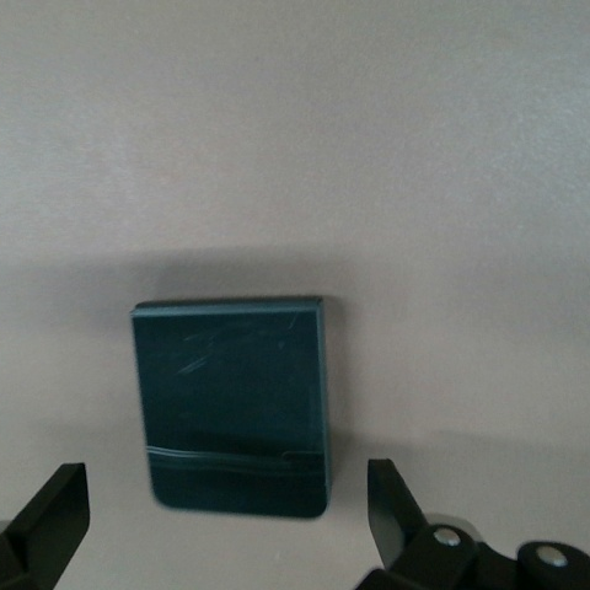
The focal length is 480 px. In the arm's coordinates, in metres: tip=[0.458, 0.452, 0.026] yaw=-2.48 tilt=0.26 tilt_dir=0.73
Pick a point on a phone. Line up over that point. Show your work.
Phone: at (231, 405)
Where the gripper would land: (235, 458)
Gap right in the picture ≈ 0.000 m
Gap up in the picture ≈ 0.021 m
Picture right, in the arm's axes = (cos(yaw), sin(yaw)) = (cos(-2.48), sin(-2.48)) = (-0.789, -0.614)
Picture up, in the arm's axes = (-sin(yaw), cos(yaw)) = (0.614, -0.789)
Move = gap right × picture right + gap up × picture up = 0.000 × (-0.789, -0.614) + 0.021 × (0.614, -0.789) = (0.013, -0.017) m
Goal = tip + move = (0.458, 0.452) + (0.013, -0.017) = (0.471, 0.435) m
Distance to move = √(0.013² + (-0.017)²) = 0.021 m
Lined up already (within 0.02 m)? 0.021 ≥ 0.02, so no
